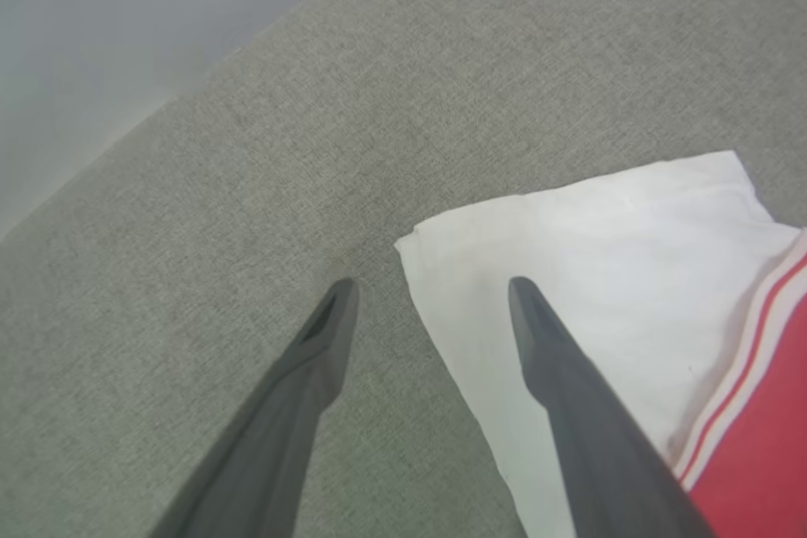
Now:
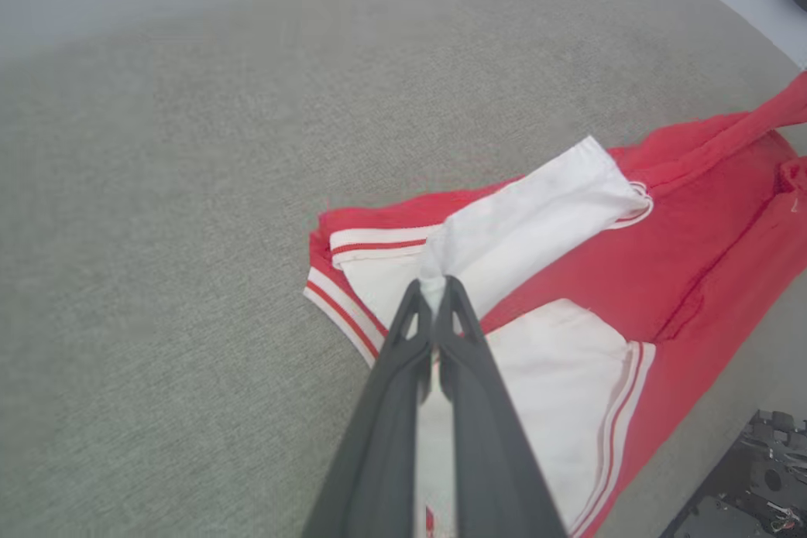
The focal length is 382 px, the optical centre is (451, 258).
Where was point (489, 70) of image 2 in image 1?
[789, 164]
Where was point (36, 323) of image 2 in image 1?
out of view
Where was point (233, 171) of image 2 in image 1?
[414, 535]
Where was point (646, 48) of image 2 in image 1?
out of view
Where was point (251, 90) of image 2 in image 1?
[382, 334]
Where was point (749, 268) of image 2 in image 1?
out of view
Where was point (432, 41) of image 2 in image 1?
[668, 107]
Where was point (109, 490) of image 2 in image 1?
out of view
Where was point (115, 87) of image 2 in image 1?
[154, 367]
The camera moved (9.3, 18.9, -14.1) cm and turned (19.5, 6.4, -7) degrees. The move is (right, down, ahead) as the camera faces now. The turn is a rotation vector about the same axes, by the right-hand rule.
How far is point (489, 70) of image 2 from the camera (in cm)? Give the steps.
Match in image 1: (789, 164)
Lens distortion: too large to triangulate
Depth ≈ 31.4 cm
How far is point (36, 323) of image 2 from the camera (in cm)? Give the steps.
Match in image 1: out of view, so can't triangulate
Depth ≈ 17.8 cm
